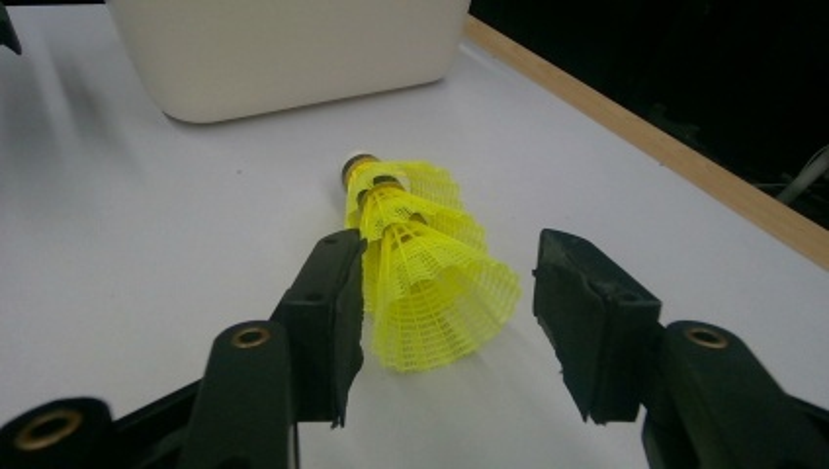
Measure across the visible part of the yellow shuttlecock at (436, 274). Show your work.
Real size ~ 9.6 cm
Edge pixels: (413, 163), (454, 359)
Apparent size = sqrt((454 - 413)**2 + (359 - 163)**2) = 200 px
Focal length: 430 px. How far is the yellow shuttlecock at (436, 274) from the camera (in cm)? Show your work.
Depth = focal length * real size / apparent size = 430 * 9.6 / 200 = 20.6 cm
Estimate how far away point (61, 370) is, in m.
0.165
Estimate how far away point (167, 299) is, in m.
0.193
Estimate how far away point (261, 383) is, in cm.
5.7
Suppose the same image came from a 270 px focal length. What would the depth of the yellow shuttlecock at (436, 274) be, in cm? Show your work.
Depth = focal length * real size / apparent size = 270 * 9.6 / 200 = 13.0 cm
